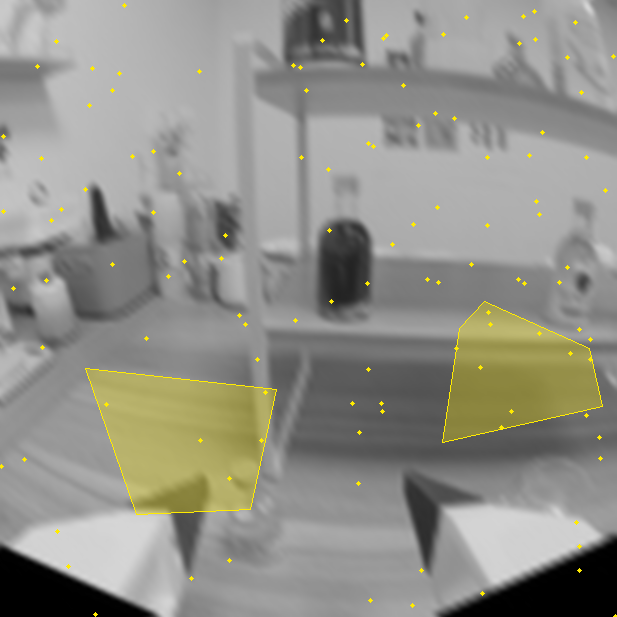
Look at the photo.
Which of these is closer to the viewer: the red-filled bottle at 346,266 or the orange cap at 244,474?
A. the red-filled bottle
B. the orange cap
B
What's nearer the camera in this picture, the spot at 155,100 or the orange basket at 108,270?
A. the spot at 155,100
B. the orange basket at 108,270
B
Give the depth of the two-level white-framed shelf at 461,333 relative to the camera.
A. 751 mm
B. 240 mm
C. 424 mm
B
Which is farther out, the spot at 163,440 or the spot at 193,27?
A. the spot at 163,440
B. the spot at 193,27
B
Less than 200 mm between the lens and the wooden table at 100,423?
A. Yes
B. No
B
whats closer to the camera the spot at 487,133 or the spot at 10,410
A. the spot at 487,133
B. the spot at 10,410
B
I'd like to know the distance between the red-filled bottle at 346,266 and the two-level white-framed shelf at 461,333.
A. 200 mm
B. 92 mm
B
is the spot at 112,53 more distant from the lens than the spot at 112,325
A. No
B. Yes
B
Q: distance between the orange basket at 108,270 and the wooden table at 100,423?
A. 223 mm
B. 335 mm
B
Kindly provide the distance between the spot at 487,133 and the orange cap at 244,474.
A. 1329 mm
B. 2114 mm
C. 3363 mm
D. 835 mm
B
